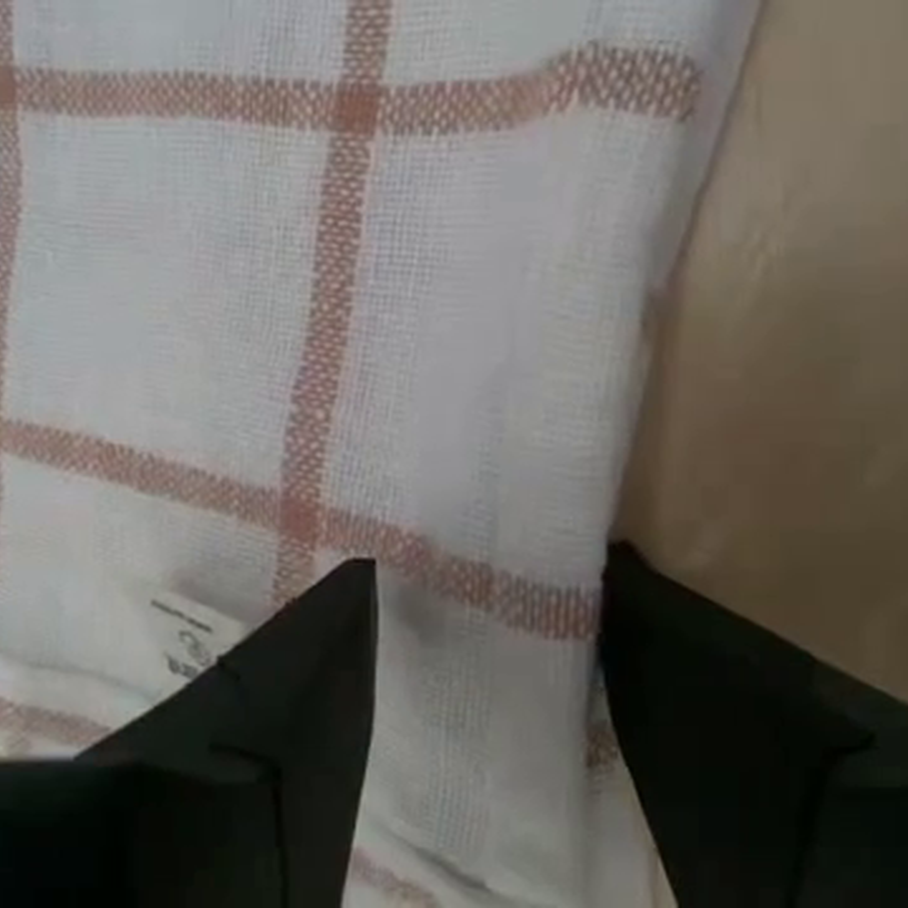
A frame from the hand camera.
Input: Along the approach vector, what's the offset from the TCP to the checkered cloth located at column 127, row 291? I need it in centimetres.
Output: 2.7 centimetres.
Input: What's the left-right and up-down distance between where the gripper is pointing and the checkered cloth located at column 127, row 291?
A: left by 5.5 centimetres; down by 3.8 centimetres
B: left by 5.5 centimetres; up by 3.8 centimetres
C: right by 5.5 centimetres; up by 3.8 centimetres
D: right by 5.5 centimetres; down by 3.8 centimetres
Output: B: left by 5.5 centimetres; up by 3.8 centimetres
